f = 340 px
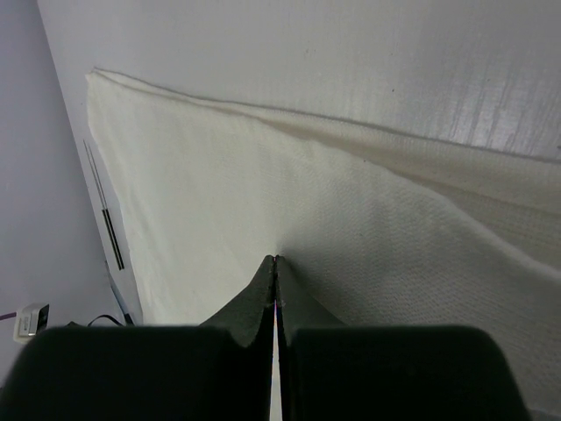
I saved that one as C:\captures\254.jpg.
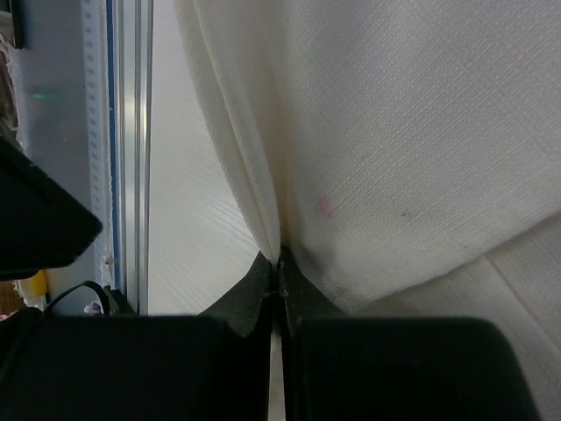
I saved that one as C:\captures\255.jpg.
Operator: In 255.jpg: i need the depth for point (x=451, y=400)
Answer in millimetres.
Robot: approximately 29 mm
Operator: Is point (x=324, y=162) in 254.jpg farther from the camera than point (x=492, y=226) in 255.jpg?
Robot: yes
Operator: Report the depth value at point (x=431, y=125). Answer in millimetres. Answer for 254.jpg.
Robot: approximately 80 mm
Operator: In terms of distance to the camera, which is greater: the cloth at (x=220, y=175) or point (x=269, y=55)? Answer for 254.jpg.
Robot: the cloth at (x=220, y=175)
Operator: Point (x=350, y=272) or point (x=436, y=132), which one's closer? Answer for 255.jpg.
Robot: point (x=436, y=132)
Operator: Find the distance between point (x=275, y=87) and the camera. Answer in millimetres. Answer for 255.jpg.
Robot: approximately 142 mm
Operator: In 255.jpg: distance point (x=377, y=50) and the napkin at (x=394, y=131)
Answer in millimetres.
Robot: approximately 26 mm
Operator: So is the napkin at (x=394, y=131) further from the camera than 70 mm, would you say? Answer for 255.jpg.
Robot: yes
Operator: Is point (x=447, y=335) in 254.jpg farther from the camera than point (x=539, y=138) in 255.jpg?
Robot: no
